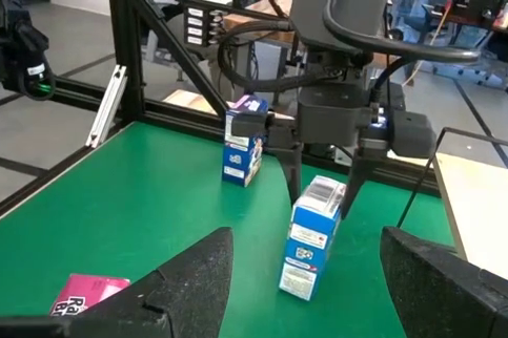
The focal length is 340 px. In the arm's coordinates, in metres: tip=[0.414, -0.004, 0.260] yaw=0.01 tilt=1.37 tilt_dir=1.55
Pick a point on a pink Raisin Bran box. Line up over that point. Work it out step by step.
Pink Raisin Bran box: pixel (87, 289)
Spot straight below the gripper: below the image
Error right in the image ≈ -0.121 m
Error up in the image ≈ 0.071 m
Image right, in the arm's axes = (cos(yaw), sin(yaw)) = (cos(0.01), sin(0.01)) = (1.000, 0.010)
Image up, in the arm's axes = (-sin(yaw), cos(yaw)) = (-0.010, 1.000)
Move = error right * image right + error up * image up = -0.121 * (1.000, 0.010) + 0.071 * (-0.010, 1.000) = (-0.122, 0.070) m
Target = tip + move = (0.414, -0.004) + (-0.122, 0.070) = (0.292, 0.066) m
Distance to move = sqrt((-0.122)^2 + 0.070^2) = 0.141 m
Lined up before the move (within 0.02 m)? 0.141 >= 0.02, so no
